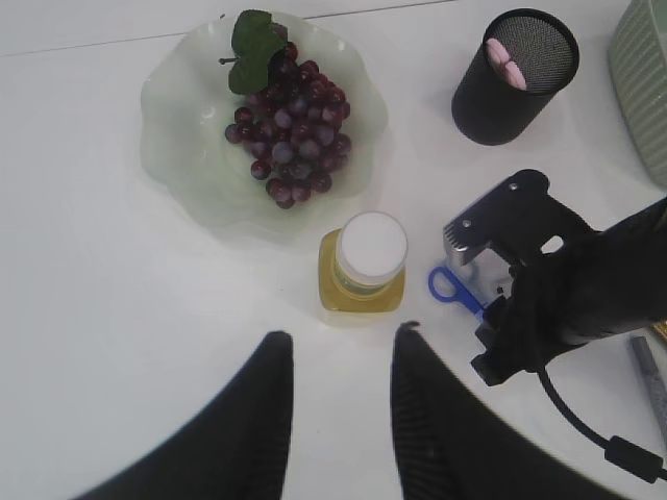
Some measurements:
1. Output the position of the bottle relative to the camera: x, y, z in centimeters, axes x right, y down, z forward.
(1.6, 1.2, 27.9)
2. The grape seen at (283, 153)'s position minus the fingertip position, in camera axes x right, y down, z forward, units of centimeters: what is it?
(-4.4, -9.9, 31.4)
